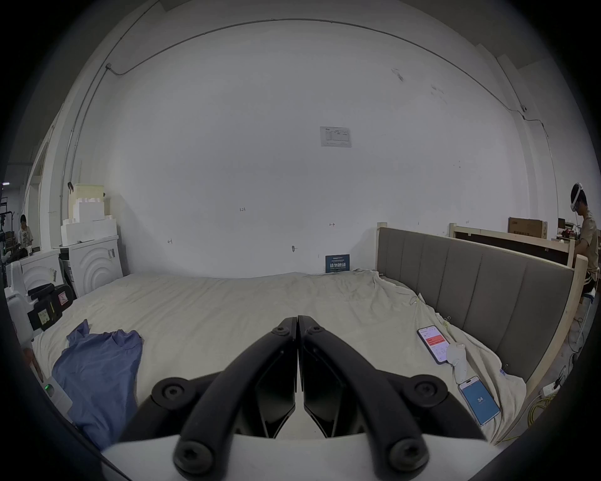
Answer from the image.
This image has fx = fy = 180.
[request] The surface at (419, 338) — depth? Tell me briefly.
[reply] Somewhere near 43.2 centimeters.
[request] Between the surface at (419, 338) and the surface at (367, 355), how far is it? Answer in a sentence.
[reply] I'd say 19.2 centimeters.
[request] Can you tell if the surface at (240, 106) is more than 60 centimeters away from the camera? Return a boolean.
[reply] True
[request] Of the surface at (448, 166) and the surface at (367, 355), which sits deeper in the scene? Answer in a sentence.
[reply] The farther one is the surface at (448, 166).
